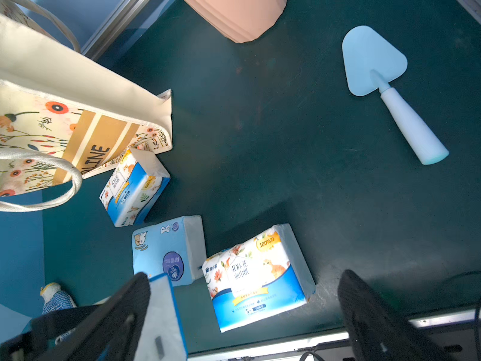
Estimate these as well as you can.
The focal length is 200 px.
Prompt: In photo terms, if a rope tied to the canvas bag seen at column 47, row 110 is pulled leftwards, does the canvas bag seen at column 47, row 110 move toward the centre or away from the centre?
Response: away from the centre

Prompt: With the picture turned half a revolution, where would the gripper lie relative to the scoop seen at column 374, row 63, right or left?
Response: right

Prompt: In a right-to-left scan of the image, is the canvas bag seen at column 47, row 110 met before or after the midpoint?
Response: after

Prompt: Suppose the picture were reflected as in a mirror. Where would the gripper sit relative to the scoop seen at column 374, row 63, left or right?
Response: right

